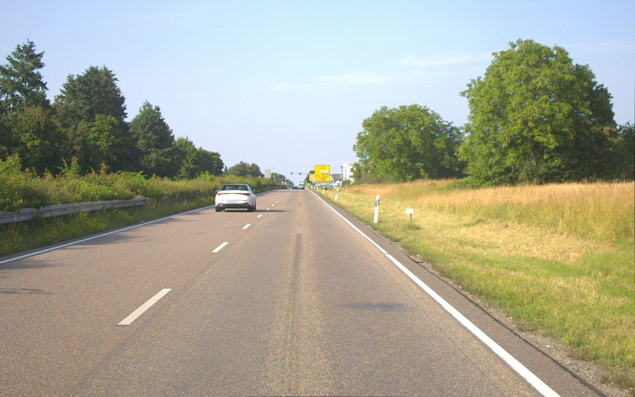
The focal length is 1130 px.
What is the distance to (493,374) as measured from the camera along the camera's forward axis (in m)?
9.18

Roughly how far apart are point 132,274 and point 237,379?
10.0 m

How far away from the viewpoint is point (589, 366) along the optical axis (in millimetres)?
10011

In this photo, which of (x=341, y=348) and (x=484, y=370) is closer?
(x=484, y=370)

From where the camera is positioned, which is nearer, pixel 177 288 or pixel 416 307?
pixel 416 307

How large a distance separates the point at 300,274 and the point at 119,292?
4148 mm

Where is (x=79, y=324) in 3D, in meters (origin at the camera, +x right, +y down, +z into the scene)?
(-2.50, 1.37, 12.00)

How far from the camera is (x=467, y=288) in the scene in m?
17.1

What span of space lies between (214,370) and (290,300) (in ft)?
18.0

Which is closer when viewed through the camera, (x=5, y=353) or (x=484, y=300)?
(x=5, y=353)

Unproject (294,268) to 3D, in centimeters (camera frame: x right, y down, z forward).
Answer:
(-36, 129, 1989)

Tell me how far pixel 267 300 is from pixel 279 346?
4068mm

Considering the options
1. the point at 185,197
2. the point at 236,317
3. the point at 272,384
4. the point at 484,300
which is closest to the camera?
the point at 272,384

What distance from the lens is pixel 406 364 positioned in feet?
31.7

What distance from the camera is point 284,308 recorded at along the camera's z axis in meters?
13.7

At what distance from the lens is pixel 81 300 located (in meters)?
14.3

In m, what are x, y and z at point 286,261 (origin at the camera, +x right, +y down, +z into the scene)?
(-0.55, 1.27, 21.70)

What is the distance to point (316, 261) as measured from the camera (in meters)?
21.8

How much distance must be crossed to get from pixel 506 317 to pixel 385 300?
1.81 metres

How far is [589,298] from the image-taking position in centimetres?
1505

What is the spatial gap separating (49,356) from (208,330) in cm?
221

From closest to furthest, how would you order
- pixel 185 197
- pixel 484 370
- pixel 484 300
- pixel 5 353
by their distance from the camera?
pixel 484 370, pixel 5 353, pixel 484 300, pixel 185 197

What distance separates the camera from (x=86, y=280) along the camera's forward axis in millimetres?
17113
